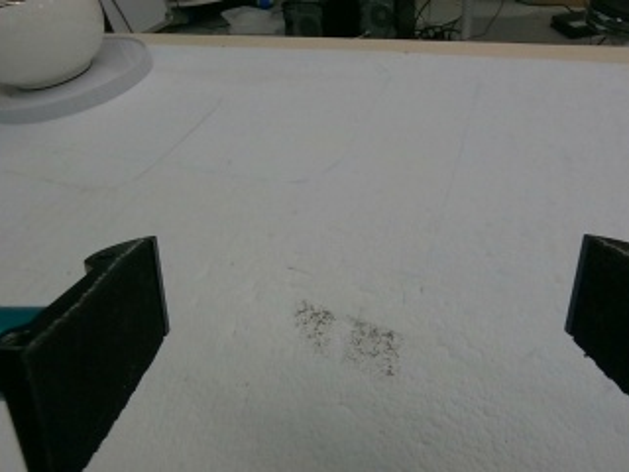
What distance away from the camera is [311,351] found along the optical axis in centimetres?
18.5

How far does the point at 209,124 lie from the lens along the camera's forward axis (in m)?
0.34

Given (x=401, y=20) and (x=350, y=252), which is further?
(x=401, y=20)

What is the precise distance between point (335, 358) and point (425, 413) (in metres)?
0.04

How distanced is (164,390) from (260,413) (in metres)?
0.04

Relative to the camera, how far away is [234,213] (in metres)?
0.26

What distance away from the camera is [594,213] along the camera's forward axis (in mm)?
222

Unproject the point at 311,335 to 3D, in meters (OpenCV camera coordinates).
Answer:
(-0.001, 0.044, 0.191)

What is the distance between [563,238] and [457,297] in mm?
68

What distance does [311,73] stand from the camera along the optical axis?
1.243 ft

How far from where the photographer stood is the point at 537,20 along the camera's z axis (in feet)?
6.42

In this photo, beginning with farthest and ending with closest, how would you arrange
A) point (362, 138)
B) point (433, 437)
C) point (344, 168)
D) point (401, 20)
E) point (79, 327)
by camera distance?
point (401, 20), point (362, 138), point (344, 168), point (433, 437), point (79, 327)

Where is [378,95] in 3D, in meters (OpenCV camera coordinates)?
(0.051, -0.111, 0.336)

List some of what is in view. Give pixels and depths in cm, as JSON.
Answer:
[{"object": "bowl", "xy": [24, 40], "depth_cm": 35.5}, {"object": "plate", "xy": [103, 73], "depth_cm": 41.0}]

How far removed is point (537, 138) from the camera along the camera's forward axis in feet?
0.90

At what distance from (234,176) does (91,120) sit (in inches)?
6.93

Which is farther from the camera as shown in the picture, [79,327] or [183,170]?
[183,170]

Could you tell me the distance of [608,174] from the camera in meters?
0.24
